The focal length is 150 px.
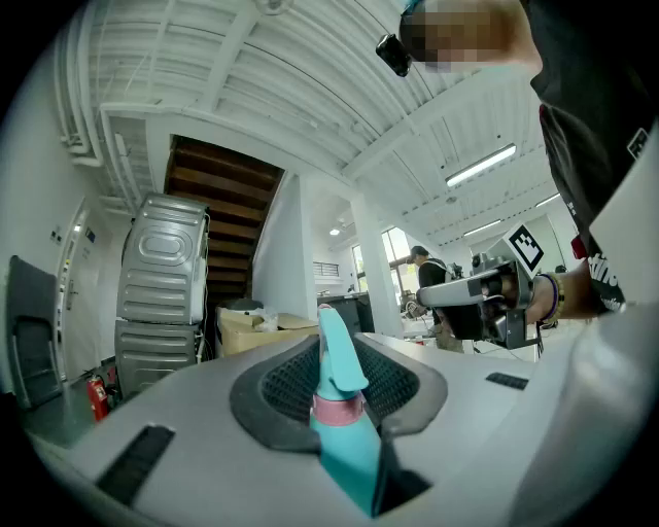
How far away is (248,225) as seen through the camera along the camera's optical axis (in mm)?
1960

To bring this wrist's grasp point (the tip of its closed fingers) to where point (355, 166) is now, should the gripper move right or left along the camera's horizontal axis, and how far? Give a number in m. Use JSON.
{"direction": "right", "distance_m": 0.308}

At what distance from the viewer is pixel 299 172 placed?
1572 mm

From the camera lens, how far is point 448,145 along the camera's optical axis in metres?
1.474

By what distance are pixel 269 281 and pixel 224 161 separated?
1.472 m

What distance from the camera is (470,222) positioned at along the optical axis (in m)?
3.506

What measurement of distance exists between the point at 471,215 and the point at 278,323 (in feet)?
16.376

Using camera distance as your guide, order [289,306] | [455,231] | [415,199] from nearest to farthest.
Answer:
[289,306] < [415,199] < [455,231]

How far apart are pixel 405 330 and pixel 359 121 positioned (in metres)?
2.385

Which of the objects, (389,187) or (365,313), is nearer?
(365,313)

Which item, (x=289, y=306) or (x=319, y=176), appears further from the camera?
(x=319, y=176)

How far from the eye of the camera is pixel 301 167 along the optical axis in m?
1.509

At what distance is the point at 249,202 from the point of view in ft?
5.673

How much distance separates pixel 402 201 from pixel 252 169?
8.259ft

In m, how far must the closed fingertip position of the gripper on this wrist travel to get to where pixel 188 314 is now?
1.055

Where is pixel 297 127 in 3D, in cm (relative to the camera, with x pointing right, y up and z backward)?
(-33.6, 136.6, -126.8)

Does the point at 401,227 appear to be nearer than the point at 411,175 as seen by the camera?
No

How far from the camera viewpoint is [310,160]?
4.836 ft

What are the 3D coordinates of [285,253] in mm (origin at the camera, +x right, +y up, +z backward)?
(-468, 82, -1596)

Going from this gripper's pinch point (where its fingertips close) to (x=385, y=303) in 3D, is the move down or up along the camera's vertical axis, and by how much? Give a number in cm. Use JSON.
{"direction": "down", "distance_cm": 40.0}

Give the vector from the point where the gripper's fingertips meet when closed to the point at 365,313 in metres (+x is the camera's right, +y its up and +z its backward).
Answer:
(0.417, -0.584, -1.711)

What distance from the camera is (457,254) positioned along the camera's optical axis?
4.651m

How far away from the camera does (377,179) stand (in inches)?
83.78

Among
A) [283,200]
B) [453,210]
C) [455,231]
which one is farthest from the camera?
[455,231]

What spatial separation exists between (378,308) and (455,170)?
96.48 inches

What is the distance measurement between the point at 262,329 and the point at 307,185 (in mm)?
1513

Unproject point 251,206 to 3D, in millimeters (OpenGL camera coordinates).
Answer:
(-1007, 709, -1810)
